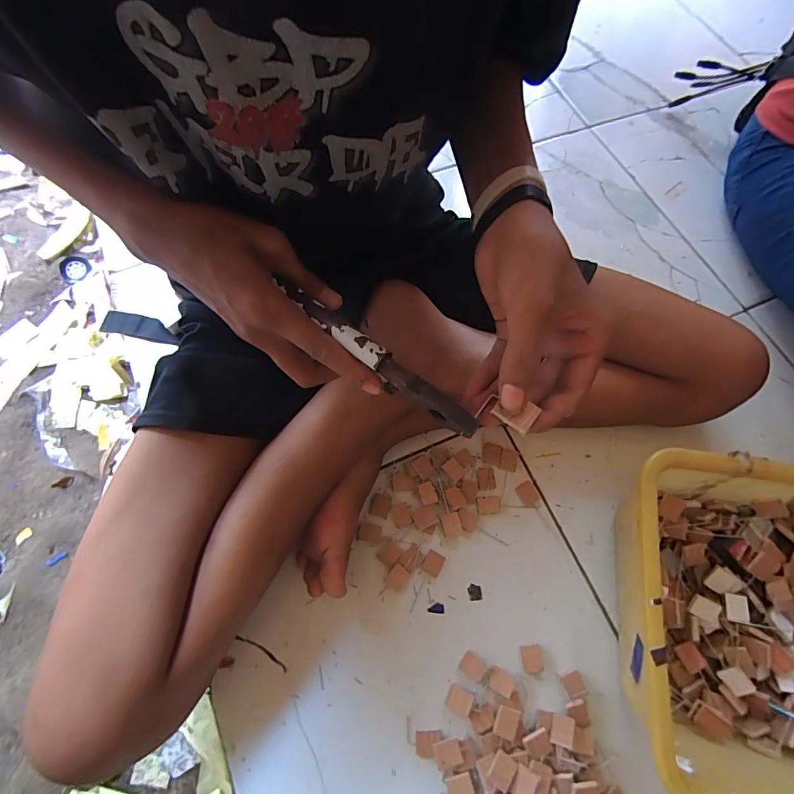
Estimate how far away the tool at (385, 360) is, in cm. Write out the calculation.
Edges: (277, 283), (477, 430)
Real size across the line of sight ≈ 16.5 cm
Size in the image = √((477 − 277)² + (430 − 283)²) = 248 px
Focal length ≈ 420 px
Distance = focal length × real size / size in the image = 420 × 16.5 / 248 = 27.9 cm
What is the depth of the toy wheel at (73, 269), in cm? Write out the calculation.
Edges: (58, 269), (91, 269)
Real size across the line of sight ≈ 5.3 cm
Size in the image = 91 − 58 = 33 px
Distance = focal length × real size / size in the image = 420 × 5.3 / 33 = 67.5 cm
